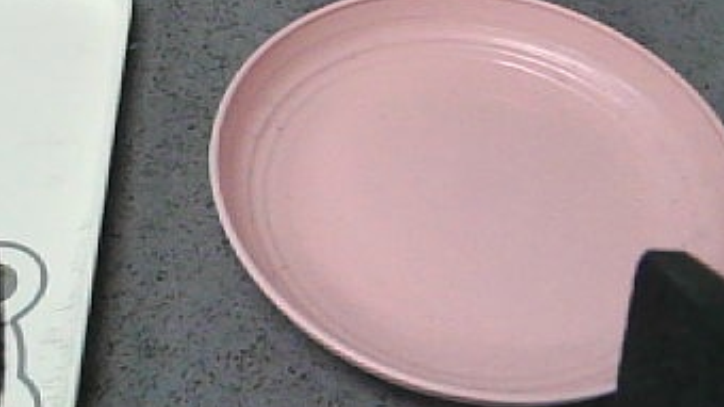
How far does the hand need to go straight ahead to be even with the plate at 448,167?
10.7 in.
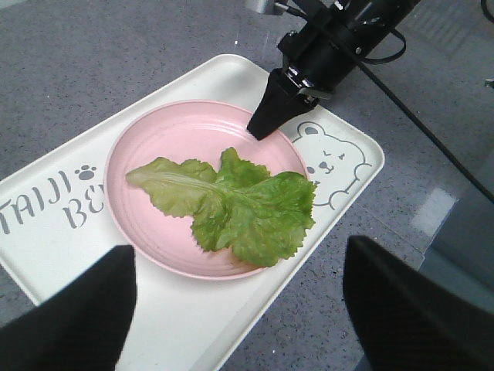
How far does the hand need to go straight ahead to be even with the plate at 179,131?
13.1 in.
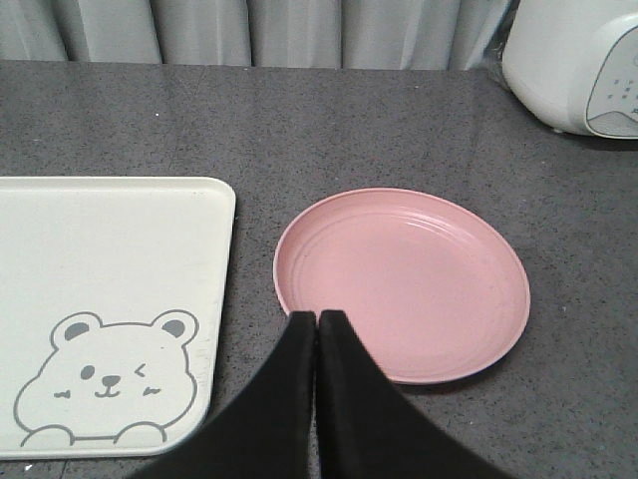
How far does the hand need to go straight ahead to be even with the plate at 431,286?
10.1 in.
